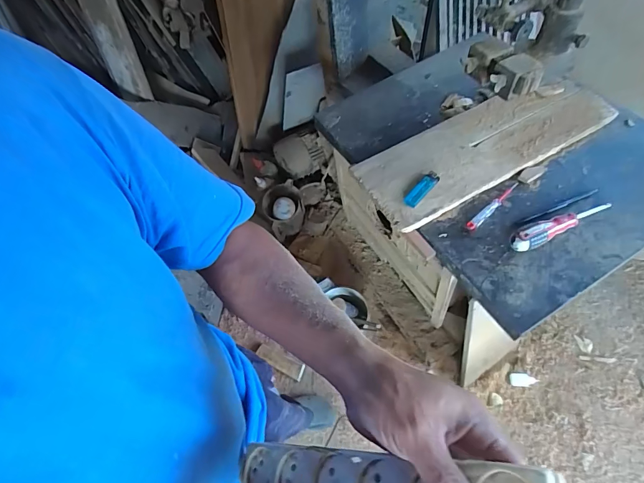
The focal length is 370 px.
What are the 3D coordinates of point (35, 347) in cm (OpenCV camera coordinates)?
(-14.1, 5.2, 18.4)

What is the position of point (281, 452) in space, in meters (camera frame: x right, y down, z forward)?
(-0.035, 0.181, 0.322)

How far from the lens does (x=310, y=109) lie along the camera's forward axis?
147.4 cm

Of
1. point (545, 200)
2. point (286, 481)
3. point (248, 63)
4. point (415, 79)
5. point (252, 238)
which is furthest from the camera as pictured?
point (248, 63)

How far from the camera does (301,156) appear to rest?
1.637 metres

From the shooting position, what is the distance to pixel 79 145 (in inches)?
8.96

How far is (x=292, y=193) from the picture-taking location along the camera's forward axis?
5.082 feet

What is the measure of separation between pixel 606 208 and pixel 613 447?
0.999 metres

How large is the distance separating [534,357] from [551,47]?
3.608ft

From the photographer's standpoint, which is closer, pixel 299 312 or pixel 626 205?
pixel 299 312

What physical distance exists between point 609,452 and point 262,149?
1871 mm

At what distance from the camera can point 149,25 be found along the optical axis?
2084mm

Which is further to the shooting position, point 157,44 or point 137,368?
point 157,44

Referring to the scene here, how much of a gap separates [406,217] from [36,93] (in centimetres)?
51.6

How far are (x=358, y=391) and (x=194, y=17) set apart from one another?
247.7 centimetres

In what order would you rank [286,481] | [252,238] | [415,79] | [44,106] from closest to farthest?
1. [44,106]
2. [286,481]
3. [252,238]
4. [415,79]

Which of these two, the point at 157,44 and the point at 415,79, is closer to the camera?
the point at 415,79

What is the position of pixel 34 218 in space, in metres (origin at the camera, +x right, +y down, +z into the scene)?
(-0.148, -0.012, 0.193)

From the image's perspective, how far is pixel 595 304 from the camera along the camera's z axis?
1401mm

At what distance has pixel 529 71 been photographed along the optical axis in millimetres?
531

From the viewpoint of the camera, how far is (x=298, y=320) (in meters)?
0.316

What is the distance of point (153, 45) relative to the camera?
213.9 cm

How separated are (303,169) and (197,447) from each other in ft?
4.677
